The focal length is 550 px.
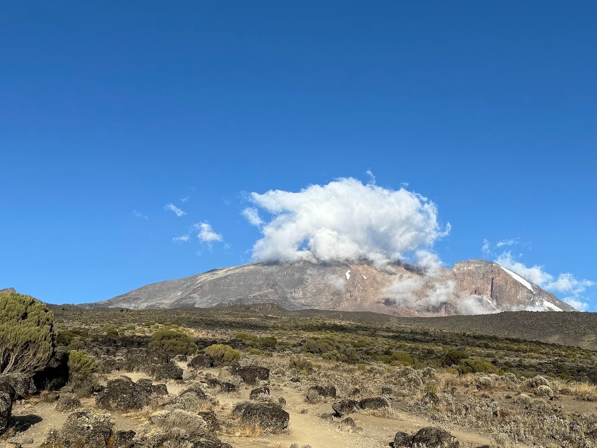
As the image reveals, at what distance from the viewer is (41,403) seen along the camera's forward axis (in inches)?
741

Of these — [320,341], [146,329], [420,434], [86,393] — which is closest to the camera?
[420,434]

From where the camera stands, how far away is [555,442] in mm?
15261

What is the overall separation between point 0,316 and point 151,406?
7359mm

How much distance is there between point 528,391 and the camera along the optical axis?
85.2ft

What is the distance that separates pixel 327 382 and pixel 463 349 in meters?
32.3

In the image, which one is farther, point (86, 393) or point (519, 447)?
point (86, 393)

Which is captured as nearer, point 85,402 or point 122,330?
point 85,402

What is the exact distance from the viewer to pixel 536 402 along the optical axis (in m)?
22.6

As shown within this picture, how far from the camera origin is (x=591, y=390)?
25948 mm

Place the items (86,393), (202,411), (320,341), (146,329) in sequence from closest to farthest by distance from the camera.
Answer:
(202,411) → (86,393) → (320,341) → (146,329)

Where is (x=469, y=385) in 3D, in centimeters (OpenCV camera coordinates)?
(901, 855, 2798)

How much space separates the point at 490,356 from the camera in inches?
1931

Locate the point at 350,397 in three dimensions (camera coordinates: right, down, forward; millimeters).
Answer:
(2356, 7648, 23896)

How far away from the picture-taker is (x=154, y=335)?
50381 millimetres

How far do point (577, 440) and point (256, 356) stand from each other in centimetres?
2747

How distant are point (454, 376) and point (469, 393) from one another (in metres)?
5.93

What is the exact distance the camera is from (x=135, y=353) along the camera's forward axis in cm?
3308

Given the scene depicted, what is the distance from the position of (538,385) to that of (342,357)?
15.9 meters

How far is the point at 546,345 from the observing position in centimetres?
7373

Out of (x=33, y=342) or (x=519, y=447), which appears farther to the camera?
(x=33, y=342)

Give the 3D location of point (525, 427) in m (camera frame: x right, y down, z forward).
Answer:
(7.46, 6.70, 17.23)

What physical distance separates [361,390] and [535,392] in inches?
334
